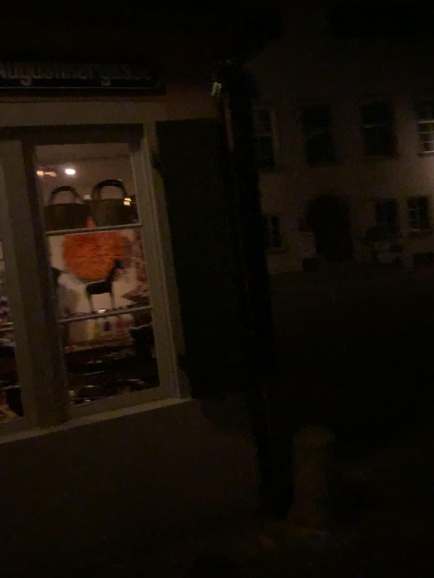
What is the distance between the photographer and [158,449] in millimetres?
2652

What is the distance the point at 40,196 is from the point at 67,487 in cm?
151

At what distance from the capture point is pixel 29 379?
2.50m

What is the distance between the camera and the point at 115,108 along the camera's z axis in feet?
8.46

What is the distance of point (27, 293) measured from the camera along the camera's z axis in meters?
2.50

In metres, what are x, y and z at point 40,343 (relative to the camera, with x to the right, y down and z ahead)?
(-0.92, 0.32, 2.53)

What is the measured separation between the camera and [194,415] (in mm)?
2713

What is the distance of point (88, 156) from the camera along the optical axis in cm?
393

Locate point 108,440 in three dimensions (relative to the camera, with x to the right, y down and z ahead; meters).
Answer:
(-0.57, 0.84, 2.56)

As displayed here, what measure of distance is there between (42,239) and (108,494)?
1.39 metres

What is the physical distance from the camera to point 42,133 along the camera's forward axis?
2.49 m

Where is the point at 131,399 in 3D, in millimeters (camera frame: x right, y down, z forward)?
(-481, 663, 2732)

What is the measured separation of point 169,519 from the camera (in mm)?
2688

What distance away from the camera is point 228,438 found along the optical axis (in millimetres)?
2768
